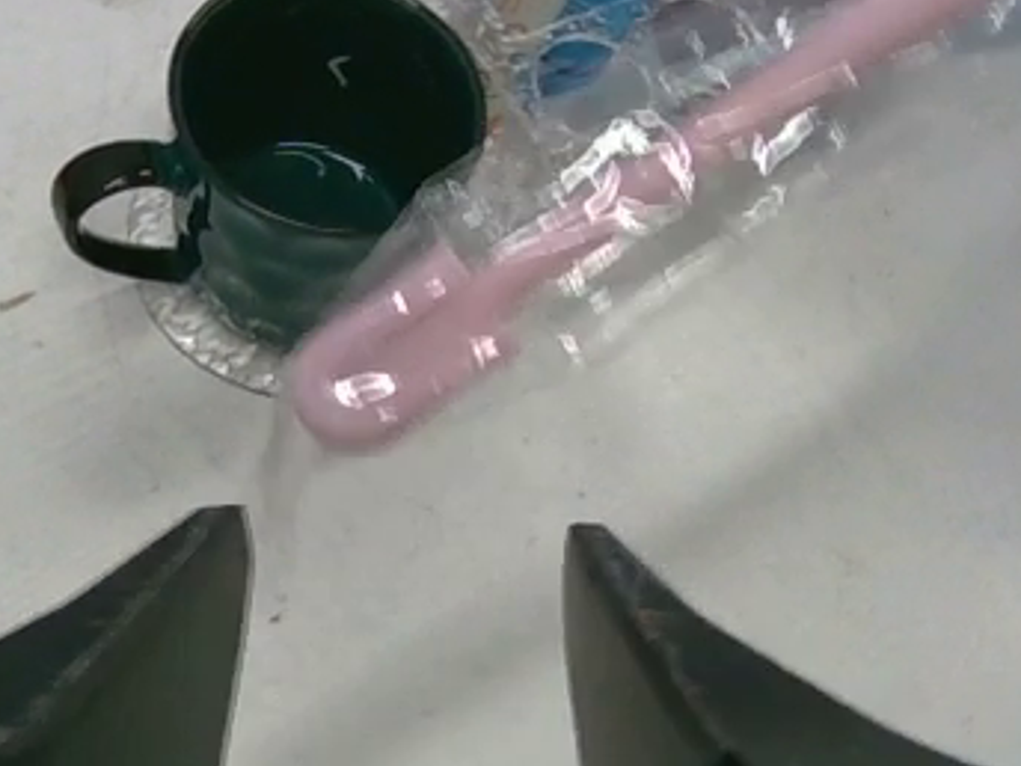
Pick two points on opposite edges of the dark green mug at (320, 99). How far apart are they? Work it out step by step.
Real size ≈ 11.6 cm
Edge pixels: (150, 280), (413, 1)
Size in pixels = sqrt((413 - 150)^2 + (280 - 1)^2) = 383 px
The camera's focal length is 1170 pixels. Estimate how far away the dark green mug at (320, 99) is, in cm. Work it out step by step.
Distance from the camera = focal length * real size / size in pixels = 1170 * 11.6 / 383 = 35.4 cm
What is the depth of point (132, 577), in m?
0.118
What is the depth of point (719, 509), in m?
0.396
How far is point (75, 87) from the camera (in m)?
0.407
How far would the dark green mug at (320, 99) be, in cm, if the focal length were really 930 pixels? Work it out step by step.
Distance from the camera = focal length * real size / size in pixels = 930 * 11.6 / 383 = 28.2 cm
